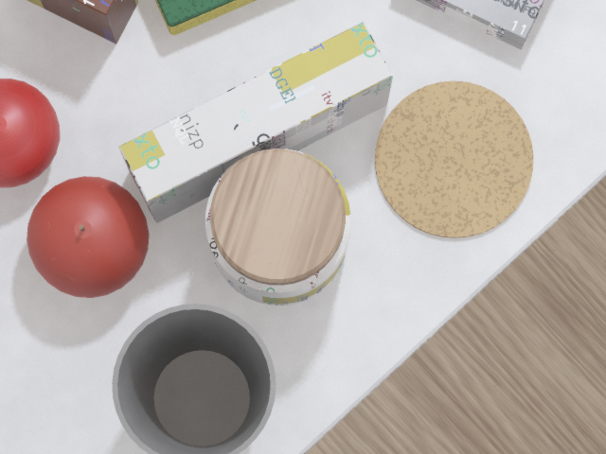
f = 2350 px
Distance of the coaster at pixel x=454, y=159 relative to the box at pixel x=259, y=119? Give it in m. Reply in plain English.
roughly 0.14 m
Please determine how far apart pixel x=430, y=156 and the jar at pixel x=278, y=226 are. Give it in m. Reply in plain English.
Roughly 0.14 m.
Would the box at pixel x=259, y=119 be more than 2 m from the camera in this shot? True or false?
false
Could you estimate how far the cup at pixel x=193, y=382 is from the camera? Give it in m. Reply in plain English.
Somewhere near 1.38 m.
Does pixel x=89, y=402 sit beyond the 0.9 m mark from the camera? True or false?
true
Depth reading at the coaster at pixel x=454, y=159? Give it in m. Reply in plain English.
Estimated at 1.40 m.
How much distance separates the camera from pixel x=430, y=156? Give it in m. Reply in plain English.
1.40 m, roughly.
